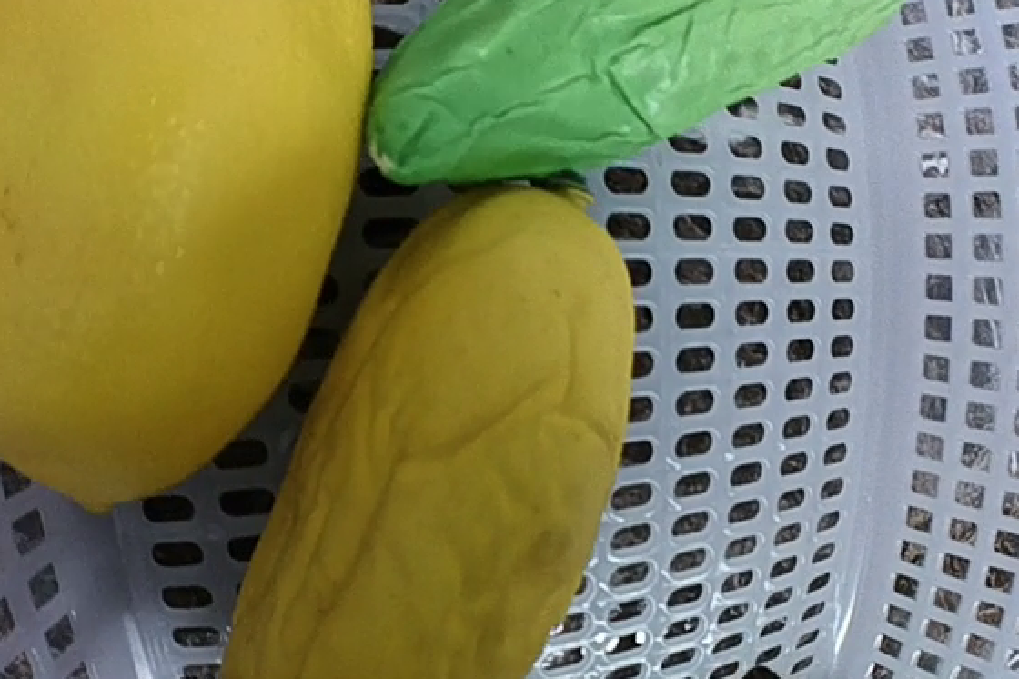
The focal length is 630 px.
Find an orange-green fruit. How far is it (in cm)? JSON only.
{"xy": [423, 556], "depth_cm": 6.8}
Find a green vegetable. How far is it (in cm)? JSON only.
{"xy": [575, 55], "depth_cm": 7.6}
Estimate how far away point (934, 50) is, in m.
0.109
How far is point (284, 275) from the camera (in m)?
0.070
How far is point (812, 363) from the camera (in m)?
0.137
